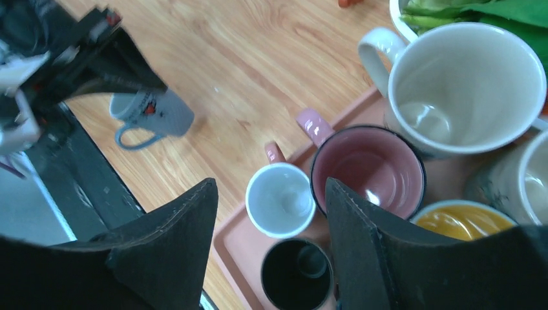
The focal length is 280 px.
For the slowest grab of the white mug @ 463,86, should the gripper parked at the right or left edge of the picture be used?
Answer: Left.
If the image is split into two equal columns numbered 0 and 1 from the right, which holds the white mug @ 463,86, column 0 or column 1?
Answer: Column 0.
